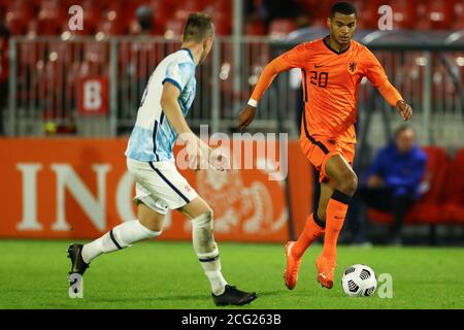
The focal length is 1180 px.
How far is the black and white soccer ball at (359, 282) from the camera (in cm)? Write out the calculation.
Endpoints: (341, 280), (377, 280)
Physical span: about 26.6 cm
Span in pixels = 377 - 341 = 36 px
Distance = focal length * physical span / span in pixels = 1180 * 26.6 / 36 = 871.9 cm
